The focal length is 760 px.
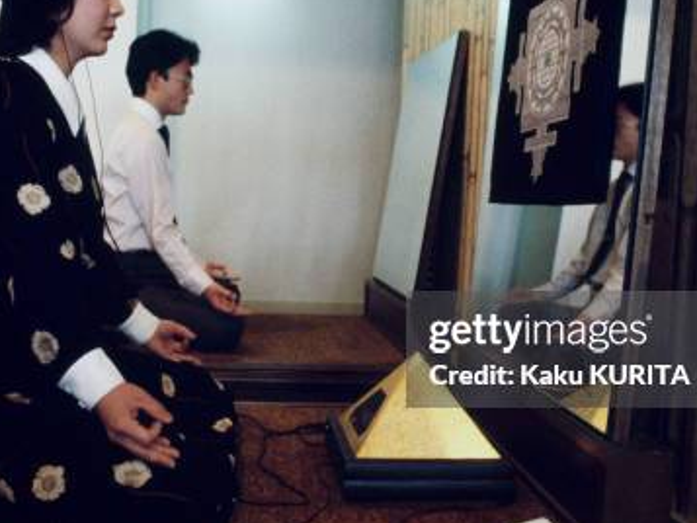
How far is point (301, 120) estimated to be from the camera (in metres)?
4.39

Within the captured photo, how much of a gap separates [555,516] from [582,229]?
60 cm

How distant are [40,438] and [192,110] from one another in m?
3.33

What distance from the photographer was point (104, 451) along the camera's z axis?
1204mm

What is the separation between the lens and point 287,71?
14.2 feet

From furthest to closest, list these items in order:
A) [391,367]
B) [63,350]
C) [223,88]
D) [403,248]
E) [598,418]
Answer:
[223,88] > [403,248] > [391,367] > [598,418] > [63,350]

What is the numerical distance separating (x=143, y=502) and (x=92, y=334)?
27 centimetres

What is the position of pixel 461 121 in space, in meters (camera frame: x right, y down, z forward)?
(0.39, -0.48, 2.60)

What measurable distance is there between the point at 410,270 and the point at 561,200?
121 cm

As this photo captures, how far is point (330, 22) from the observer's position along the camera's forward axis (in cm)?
433

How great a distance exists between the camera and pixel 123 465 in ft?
3.90

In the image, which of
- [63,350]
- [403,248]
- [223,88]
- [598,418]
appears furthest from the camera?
[223,88]

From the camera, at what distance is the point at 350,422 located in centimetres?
171

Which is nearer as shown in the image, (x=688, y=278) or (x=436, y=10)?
(x=688, y=278)

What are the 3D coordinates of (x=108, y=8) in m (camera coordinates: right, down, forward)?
(-0.44, -0.46, 1.34)

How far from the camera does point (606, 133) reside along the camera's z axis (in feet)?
4.66

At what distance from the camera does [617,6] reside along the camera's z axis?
1.39 m

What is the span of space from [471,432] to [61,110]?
102cm

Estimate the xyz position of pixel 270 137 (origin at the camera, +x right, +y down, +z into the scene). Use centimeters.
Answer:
(-46, -73, 438)

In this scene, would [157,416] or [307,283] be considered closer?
[157,416]

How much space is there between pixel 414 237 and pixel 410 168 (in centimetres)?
36

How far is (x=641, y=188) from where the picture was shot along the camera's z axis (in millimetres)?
1219

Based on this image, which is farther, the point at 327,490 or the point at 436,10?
the point at 436,10
